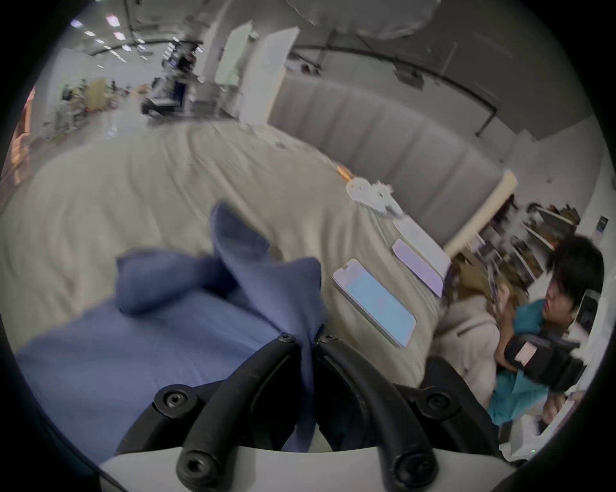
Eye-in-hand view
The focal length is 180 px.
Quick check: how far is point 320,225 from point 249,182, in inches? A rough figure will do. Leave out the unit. 7
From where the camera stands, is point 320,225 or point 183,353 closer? point 183,353
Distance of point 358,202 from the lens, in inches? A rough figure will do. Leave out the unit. 19
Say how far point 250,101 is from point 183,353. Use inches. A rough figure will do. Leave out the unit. 129
